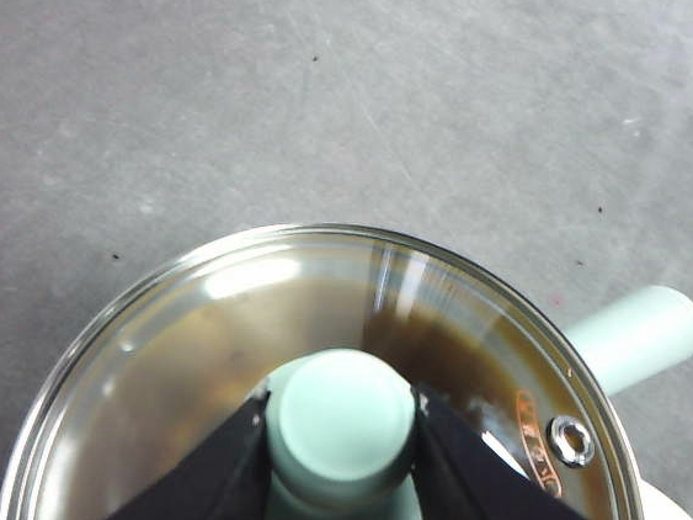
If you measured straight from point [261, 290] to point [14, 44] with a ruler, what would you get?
approx. 361 millimetres
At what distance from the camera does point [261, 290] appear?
approx. 175 millimetres
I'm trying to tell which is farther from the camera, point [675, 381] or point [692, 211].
point [692, 211]
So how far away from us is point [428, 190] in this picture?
approx. 390 millimetres
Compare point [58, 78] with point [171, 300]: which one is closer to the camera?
point [171, 300]
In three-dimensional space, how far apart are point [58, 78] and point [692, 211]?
approx. 464 millimetres
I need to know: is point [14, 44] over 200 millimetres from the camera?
yes
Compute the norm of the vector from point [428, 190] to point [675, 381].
approx. 192 millimetres
